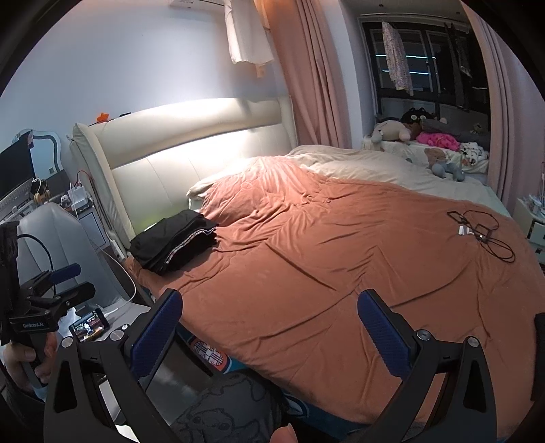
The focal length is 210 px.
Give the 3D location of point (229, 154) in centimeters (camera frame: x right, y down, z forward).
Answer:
(-27.5, -50.3, 139.8)

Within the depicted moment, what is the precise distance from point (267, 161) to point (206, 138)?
0.42 metres

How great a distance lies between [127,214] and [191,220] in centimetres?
42.8

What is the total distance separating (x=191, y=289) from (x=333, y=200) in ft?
2.47

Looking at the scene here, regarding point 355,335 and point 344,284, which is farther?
point 344,284

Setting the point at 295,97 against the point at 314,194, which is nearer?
the point at 314,194

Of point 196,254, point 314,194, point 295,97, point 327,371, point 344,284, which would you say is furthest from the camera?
point 295,97

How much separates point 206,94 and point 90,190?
102.8 centimetres

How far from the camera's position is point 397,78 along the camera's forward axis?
4.086 ft

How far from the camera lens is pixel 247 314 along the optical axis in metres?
0.46

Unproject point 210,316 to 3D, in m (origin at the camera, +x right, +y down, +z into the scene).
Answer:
(-0.138, 0.202, 0.461)

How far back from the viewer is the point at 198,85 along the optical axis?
3.944 ft

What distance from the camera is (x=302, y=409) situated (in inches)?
15.21

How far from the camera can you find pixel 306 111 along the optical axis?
150.4cm

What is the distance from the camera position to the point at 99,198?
2.388 feet

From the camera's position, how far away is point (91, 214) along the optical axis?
59.9 cm

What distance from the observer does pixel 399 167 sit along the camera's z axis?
1.14m
